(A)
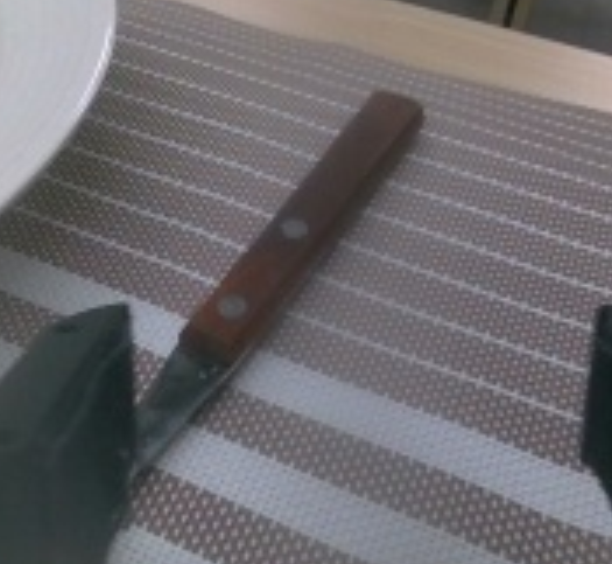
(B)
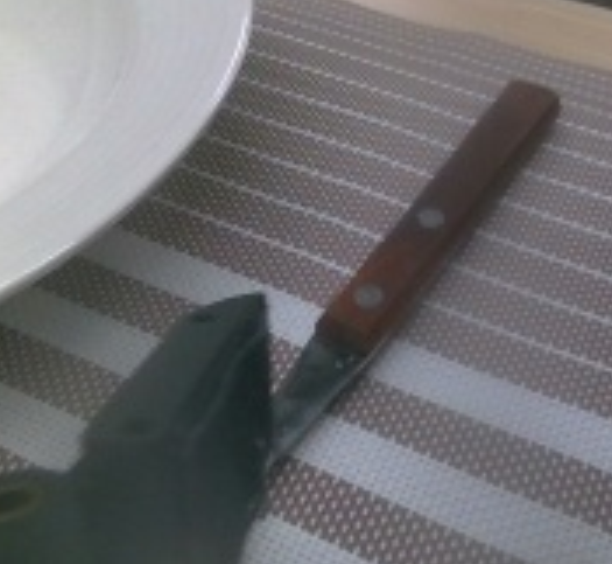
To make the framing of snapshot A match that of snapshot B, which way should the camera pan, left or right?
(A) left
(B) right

A

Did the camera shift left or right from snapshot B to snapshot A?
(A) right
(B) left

A

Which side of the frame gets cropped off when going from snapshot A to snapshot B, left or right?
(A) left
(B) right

B

